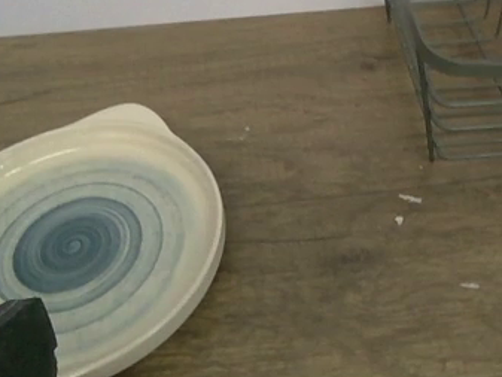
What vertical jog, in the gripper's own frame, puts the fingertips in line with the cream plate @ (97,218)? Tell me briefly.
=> Go 14.1 cm down.
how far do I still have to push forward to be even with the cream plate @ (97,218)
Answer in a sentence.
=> In the pointing direction, the distance still to close between the jaws and the cream plate @ (97,218) is 23.6 cm.
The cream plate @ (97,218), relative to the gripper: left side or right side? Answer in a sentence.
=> Compared with the jaws, the cream plate @ (97,218) is off to the left.
